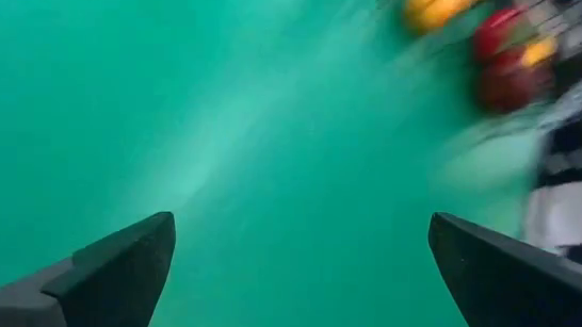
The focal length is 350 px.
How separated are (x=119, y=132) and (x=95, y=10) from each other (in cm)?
8.9

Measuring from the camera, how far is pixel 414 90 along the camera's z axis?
39.4 cm

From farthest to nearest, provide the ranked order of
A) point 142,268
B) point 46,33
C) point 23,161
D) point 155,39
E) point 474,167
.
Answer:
point 474,167 > point 155,39 > point 46,33 > point 23,161 > point 142,268

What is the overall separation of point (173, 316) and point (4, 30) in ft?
0.674

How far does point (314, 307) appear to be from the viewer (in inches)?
10.56

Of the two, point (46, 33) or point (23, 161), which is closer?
point (23, 161)

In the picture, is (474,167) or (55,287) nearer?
(55,287)

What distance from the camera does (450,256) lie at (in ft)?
0.322

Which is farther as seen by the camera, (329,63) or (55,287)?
(329,63)

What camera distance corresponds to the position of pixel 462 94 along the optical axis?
0.442 metres

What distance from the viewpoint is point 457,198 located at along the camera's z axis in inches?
15.34

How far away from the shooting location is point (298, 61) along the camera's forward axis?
12.48 inches

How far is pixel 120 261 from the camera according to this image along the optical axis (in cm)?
7.4

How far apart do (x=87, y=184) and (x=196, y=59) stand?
0.122 m

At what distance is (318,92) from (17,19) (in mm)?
227

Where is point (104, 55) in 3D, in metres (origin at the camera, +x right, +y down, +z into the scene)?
(-0.127, -0.073, 0.229)

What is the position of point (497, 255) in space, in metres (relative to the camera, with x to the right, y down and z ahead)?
(0.047, 0.021, 0.081)

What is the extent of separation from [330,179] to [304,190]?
0.031 metres

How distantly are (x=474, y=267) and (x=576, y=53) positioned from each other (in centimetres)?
64.5

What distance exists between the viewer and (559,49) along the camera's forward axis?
0.572 meters

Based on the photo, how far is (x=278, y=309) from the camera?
0.253 metres

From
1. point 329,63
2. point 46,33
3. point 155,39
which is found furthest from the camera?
point 329,63

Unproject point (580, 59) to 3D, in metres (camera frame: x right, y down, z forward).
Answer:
(0.446, -0.161, 0.553)
